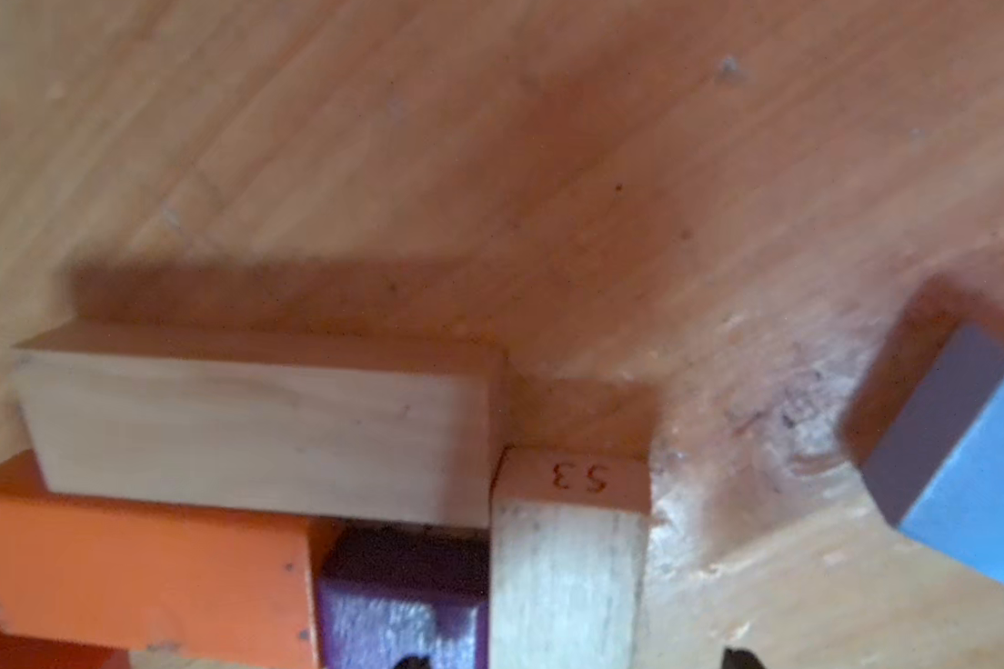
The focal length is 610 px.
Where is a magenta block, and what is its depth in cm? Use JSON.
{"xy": [400, 583], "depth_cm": 10.4}
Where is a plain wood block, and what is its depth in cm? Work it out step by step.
Pixel: (279, 424)
Endpoints: (22, 405), (500, 437)
Size in pixels = √((500 - 22)² + (437 - 405)²) = 479 px
Actual size ≈ 7.8 cm
Depth = focal length · actual size / size in pixels = 610 · 7.8 / 479 = 9.9 cm
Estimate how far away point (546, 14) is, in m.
0.09
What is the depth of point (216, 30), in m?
0.09
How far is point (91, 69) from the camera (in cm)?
9.3
